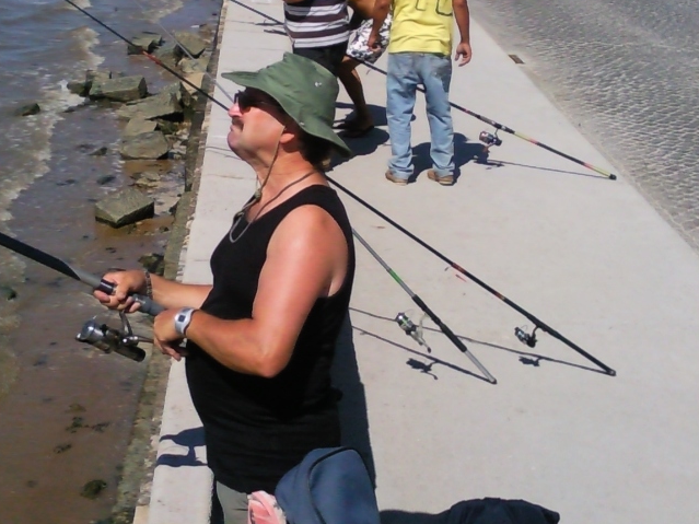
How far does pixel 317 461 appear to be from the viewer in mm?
2766

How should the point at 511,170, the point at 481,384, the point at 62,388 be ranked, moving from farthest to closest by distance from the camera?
the point at 511,170, the point at 62,388, the point at 481,384

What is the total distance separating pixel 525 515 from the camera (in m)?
3.15

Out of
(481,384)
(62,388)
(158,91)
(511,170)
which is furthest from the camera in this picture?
(158,91)

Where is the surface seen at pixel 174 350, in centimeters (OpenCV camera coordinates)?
(-45, 23, 329)

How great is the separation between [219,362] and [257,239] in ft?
1.07

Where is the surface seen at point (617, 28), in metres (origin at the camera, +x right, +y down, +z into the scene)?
(2.82, -2.46, 13.66)

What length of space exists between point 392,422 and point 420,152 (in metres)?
3.83

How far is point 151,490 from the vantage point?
4453 mm

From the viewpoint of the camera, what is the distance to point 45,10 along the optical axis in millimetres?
19912

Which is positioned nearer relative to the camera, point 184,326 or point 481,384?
point 184,326

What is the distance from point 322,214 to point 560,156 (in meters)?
5.83

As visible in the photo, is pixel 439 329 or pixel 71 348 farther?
pixel 71 348

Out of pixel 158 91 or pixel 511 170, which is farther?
pixel 158 91

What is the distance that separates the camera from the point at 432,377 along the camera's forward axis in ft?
17.9

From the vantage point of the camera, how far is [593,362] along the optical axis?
558 centimetres

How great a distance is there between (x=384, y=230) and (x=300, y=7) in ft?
5.32

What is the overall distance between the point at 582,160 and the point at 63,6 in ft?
45.4

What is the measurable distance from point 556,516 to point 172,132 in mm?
9545

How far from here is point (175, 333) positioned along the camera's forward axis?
318 centimetres

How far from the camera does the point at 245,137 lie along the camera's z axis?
322cm

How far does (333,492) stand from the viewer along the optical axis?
8.73 ft

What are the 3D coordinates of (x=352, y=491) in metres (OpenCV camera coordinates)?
(0.00, 0.47, 2.68)
